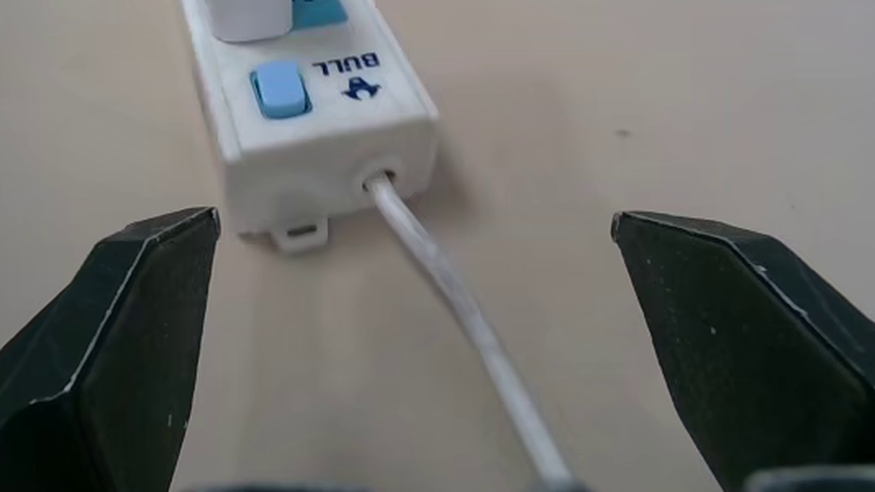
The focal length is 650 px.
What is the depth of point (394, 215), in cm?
16.8
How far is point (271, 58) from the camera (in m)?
0.177
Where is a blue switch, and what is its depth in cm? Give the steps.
Pixel: (279, 87)
Endpoints: (258, 97), (303, 82)
Apparent span = sqrt((303 - 258)**2 + (97 - 82)**2) = 47 px
Actual span ~ 1.2 cm
Distance = focal length * actual span / apparent span = 650 * 1.2 / 47 = 16.6 cm
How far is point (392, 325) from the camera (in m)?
0.165
